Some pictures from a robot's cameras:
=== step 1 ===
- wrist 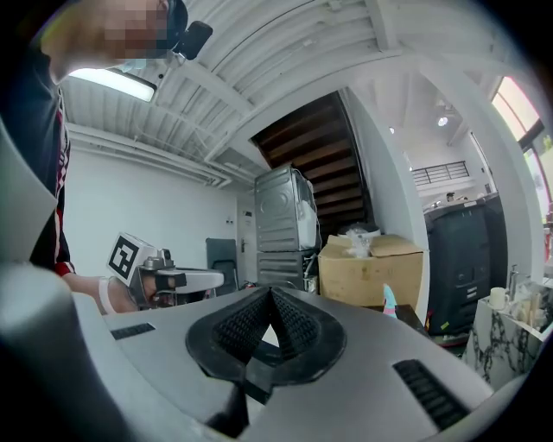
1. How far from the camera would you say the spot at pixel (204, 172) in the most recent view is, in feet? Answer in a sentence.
The z-distance from the camera to the spot at pixel (204, 172) in the most recent view is 7.0 feet.
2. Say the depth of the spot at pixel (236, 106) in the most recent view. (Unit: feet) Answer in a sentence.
The depth of the spot at pixel (236, 106) in the most recent view is 3.9 feet.
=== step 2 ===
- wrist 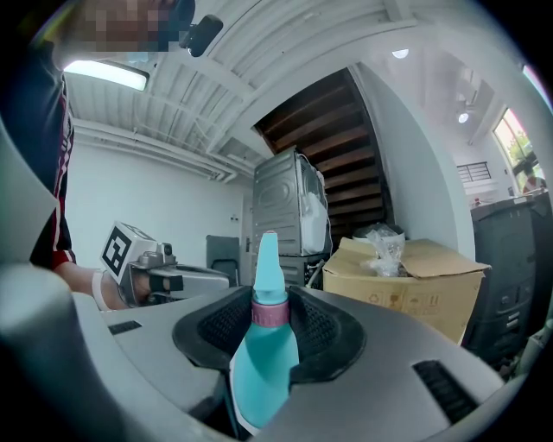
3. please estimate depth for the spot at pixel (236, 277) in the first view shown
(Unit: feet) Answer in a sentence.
The distance from the camera to the spot at pixel (236, 277) in the first view shown comes out to 7.7 feet.
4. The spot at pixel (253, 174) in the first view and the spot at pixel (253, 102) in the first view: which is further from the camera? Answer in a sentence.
Between the spot at pixel (253, 174) in the first view and the spot at pixel (253, 102) in the first view, the greater distance from the camera belongs to the spot at pixel (253, 174) in the first view.
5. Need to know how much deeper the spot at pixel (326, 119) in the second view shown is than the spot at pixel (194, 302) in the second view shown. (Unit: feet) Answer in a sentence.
From the viewpoint, the spot at pixel (326, 119) in the second view shown is farther than the spot at pixel (194, 302) in the second view shown by approximately 3.8 feet.
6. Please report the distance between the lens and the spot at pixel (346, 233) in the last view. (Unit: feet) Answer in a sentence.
The camera sees the spot at pixel (346, 233) in the last view at a depth of 7.4 feet.
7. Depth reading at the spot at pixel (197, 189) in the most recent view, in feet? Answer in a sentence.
The distance from the camera to the spot at pixel (197, 189) in the most recent view is 7.0 feet.
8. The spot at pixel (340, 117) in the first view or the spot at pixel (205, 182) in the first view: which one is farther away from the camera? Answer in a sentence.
Of the pair the spot at pixel (340, 117) in the first view and the spot at pixel (205, 182) in the first view, the one farther out is the spot at pixel (205, 182) in the first view.
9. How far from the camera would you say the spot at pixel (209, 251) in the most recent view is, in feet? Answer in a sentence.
The spot at pixel (209, 251) in the most recent view has a depth from the camera of 6.3 feet.
